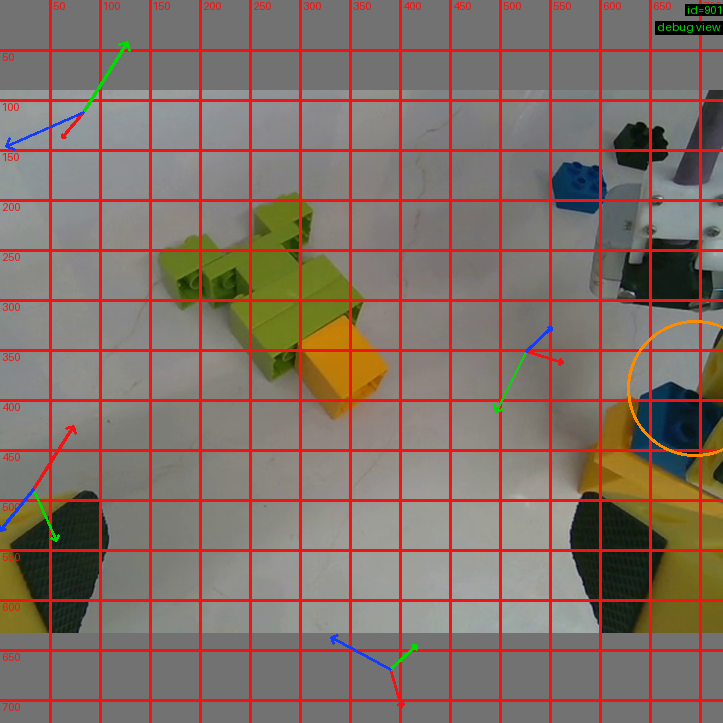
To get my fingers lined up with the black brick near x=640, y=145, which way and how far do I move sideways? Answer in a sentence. My estimate is 0.252 m right.
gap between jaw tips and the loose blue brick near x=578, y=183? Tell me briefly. 0.365 m, roughly.
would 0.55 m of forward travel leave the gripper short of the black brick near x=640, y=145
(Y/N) N
